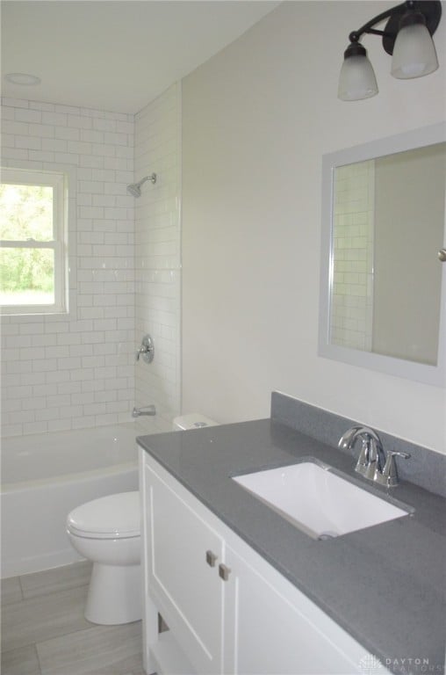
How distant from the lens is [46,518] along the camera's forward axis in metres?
3.04

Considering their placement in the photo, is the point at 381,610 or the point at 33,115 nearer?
the point at 381,610

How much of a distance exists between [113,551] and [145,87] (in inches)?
99.7

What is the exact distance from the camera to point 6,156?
3621mm

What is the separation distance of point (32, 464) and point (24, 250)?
1.43m

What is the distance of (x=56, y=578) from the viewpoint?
115 inches

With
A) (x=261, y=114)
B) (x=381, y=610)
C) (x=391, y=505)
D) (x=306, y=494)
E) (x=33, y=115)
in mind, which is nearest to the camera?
(x=381, y=610)

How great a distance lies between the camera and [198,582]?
5.49ft

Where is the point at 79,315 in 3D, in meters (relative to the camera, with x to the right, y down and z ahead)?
(-0.99, -0.15, 3.94)

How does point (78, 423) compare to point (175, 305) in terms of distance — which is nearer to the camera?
point (175, 305)

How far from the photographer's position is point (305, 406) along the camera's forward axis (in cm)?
213

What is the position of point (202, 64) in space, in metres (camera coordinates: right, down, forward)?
(-0.11, -1.40, 2.92)

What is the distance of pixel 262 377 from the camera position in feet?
8.14

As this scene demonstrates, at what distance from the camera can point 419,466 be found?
1635 millimetres

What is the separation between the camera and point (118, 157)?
13.0ft

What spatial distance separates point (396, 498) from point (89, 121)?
326 centimetres

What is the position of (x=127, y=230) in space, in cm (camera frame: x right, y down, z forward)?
(-68, -76, 404)

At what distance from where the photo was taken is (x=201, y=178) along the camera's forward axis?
297 cm

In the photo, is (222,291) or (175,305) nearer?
(222,291)

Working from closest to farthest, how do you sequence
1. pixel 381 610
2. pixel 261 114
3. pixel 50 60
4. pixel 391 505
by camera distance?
pixel 381 610, pixel 391 505, pixel 261 114, pixel 50 60

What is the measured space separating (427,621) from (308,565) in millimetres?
264

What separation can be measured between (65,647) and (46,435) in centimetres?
171

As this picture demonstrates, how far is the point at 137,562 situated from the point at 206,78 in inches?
92.4
